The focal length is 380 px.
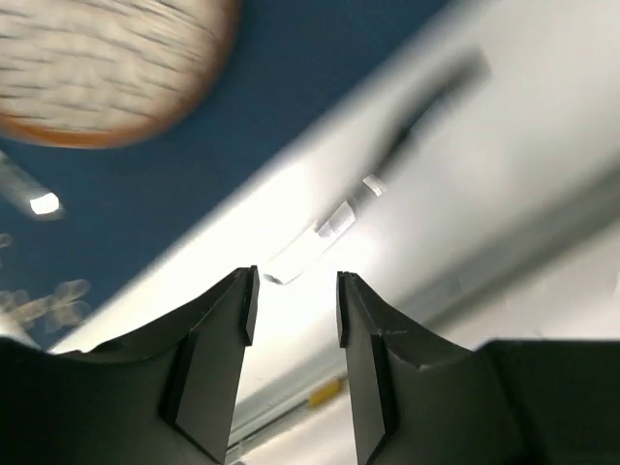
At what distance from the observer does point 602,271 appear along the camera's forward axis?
11.72 inches

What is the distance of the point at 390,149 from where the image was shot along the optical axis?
0.278 metres

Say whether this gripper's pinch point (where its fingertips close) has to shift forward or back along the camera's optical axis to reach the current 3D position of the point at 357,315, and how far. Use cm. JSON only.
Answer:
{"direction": "back", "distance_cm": 4.7}

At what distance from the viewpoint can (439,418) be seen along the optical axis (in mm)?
48

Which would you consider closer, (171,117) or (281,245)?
(171,117)

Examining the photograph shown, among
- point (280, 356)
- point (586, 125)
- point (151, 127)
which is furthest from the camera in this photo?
point (280, 356)

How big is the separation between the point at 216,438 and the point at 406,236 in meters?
0.228

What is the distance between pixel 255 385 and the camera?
34.4cm

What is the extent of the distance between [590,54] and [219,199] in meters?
0.279

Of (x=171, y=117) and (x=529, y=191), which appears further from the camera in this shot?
(x=529, y=191)

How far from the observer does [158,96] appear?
245 millimetres

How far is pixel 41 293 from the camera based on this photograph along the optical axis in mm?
312

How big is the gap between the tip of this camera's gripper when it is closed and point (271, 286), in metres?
0.167

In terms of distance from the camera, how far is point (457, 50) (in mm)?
257

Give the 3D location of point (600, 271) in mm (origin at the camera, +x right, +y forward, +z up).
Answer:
(230, 298, -28)

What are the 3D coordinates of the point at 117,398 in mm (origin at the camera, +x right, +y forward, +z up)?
(-27, 52, -23)

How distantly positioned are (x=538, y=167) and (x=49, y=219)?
14.78 inches

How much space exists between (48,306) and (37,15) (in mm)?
218

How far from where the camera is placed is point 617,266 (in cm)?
29.6

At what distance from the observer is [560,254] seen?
29.6cm

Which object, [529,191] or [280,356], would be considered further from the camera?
[280,356]

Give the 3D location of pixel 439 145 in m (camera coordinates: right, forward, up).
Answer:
(0.094, 0.277, 0.066)

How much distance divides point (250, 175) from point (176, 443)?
0.741 feet

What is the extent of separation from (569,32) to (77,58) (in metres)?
0.332

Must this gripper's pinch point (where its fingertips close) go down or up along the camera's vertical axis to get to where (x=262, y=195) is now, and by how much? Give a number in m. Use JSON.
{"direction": "up", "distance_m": 0.048}

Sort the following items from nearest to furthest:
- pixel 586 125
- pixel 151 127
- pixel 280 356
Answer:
1. pixel 151 127
2. pixel 586 125
3. pixel 280 356

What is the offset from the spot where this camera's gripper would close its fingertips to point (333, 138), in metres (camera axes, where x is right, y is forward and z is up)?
(0.023, 0.127, 0.088)
